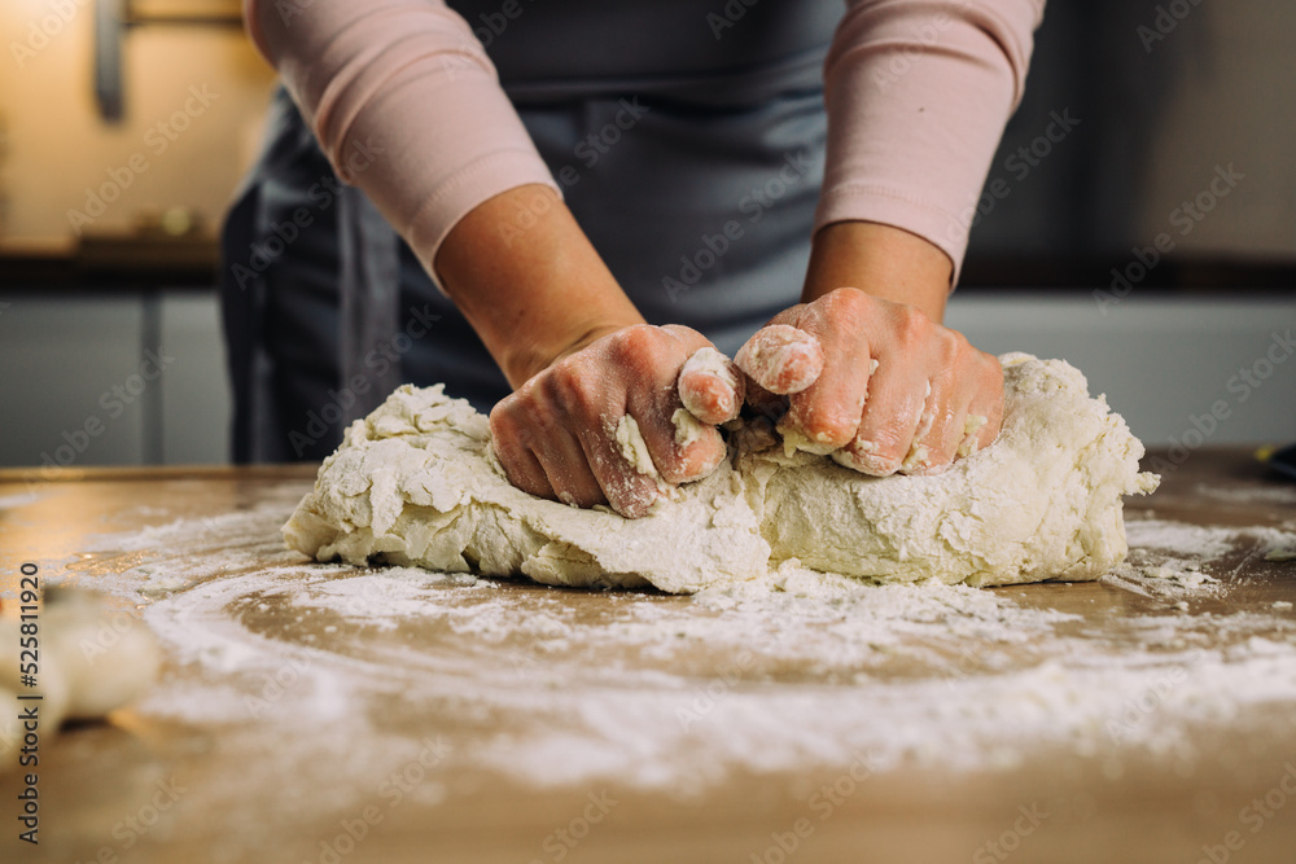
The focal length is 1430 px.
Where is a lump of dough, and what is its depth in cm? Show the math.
Position in the image: (744, 503)
Endpoints: (297, 509), (1152, 483)
Size in pixels = √((1152 − 297)² + (509 − 483)²) = 855 px
Actual size ≈ 32.0 cm
Depth = focal length × actual size / size in pixels = 1430 × 32.0 / 855 = 53.5 cm
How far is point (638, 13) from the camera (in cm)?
76.2
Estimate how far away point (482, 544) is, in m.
0.543
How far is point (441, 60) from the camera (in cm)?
60.3
